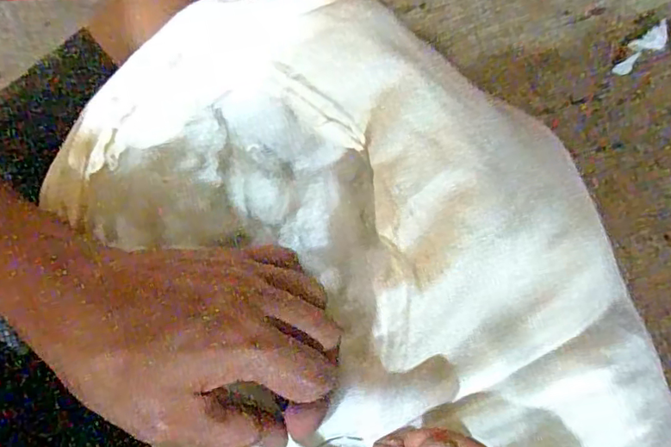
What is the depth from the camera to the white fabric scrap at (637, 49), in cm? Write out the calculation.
Edge pixels: (611, 70), (668, 31)
Actual span across the line of sight ≈ 10.7 cm
Apparent span = √((668 - 611)² + (70 - 31)²) = 69 px
Focal length ≈ 540 px
Distance = focal length × actual span / apparent span = 540 × 10.7 / 69 = 83.7 cm
